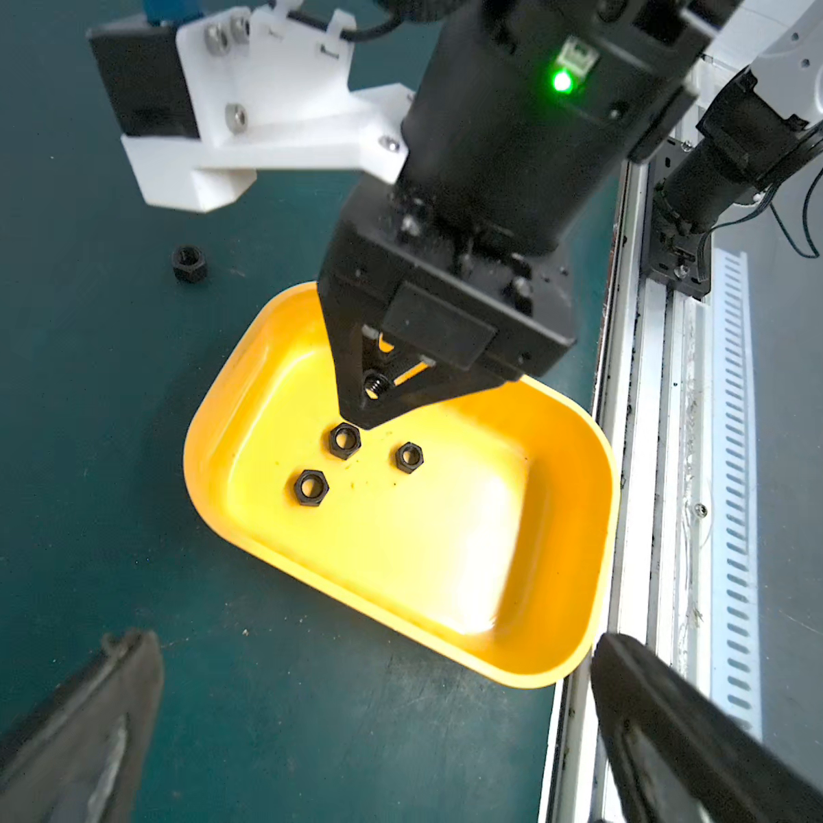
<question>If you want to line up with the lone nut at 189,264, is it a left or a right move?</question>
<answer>Left.</answer>
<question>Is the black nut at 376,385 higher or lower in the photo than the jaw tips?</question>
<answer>Higher.</answer>
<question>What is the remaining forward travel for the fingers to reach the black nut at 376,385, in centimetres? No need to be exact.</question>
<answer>11 centimetres.</answer>
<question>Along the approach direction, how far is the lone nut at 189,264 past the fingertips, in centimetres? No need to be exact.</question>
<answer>29 centimetres.</answer>
